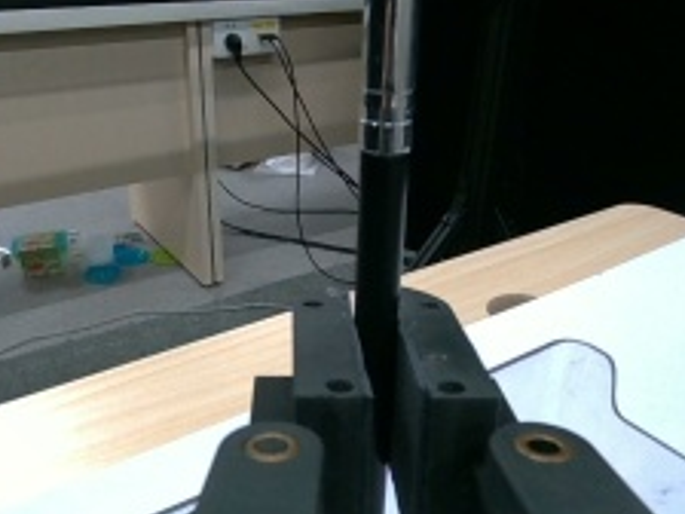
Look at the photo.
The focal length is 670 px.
> Identify whichever of the point at x=640, y=393 and the point at x=493, y=276 lies farther from the camera. Tell me briefly.
The point at x=493, y=276.
> The point at x=123, y=99 — depth? Answer in a sentence.
The camera is 56.1 inches from the point at x=123, y=99.
> Estimate depth: the point at x=607, y=188. Tell me briefly.
50.1 inches or so.
> How far does the point at x=405, y=328 lie from the point of view of this shot? Answer in a sentence.
The camera is 3.8 inches from the point at x=405, y=328.
> Give me the depth of the point at x=576, y=273. Tell me briefly.
Close to 19.1 inches.
> Depth estimate for the point at x=258, y=32, please. Tell me briefly.
Somewhere near 59.2 inches.
